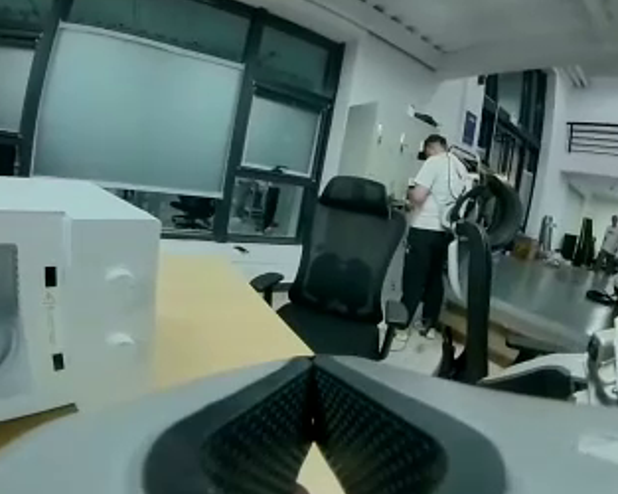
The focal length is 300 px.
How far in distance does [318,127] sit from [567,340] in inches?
123.26

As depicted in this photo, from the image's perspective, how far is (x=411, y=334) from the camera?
92.71 inches

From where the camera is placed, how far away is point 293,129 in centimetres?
276.3

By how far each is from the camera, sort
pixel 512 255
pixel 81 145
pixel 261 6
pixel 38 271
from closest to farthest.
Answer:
1. pixel 38 271
2. pixel 81 145
3. pixel 261 6
4. pixel 512 255

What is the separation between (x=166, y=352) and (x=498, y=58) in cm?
348.1

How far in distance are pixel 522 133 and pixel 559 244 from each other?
7.602ft

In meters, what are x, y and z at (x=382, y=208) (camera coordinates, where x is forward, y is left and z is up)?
(1.375, -0.347, 0.180)

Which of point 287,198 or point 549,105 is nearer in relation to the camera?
point 287,198

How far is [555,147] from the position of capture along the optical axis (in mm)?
4316

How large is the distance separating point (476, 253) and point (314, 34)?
292.1 centimetres

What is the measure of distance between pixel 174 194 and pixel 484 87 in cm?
433.9

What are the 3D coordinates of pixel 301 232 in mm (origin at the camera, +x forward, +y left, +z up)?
(3151, 83, 157)

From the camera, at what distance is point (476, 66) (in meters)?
2.554

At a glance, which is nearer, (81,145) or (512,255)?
(81,145)

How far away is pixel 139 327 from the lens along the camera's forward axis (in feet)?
0.983

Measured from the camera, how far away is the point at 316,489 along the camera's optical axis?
0.288 metres

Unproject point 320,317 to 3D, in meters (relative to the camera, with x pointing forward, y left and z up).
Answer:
(1.406, -0.057, -0.335)

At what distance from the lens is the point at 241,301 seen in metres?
0.721

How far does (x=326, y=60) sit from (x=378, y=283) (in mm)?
2484

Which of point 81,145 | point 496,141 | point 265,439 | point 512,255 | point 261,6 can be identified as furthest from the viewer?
point 512,255

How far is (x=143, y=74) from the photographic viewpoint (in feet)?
6.385

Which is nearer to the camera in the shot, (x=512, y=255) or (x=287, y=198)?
(x=287, y=198)

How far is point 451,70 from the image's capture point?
2.830m
